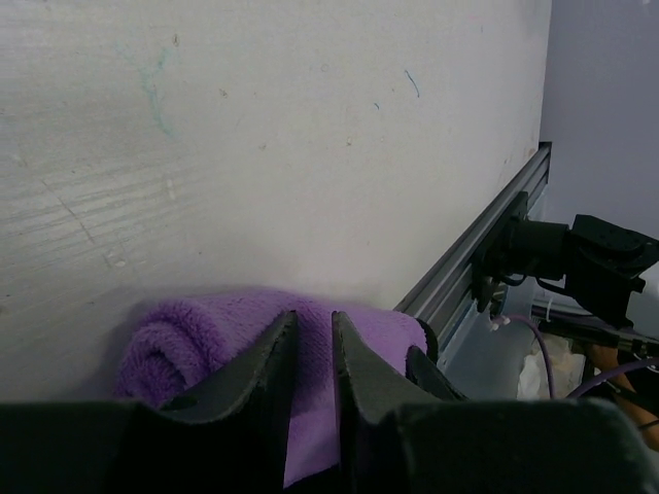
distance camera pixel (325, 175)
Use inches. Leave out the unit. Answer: 7.1
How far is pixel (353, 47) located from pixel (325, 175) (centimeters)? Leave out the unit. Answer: 6.1
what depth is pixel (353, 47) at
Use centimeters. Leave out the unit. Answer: 18.3
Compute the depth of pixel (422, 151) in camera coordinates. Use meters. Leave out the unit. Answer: 0.262
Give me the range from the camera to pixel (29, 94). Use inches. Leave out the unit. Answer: 3.4
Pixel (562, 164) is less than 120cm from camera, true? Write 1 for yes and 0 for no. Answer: 1
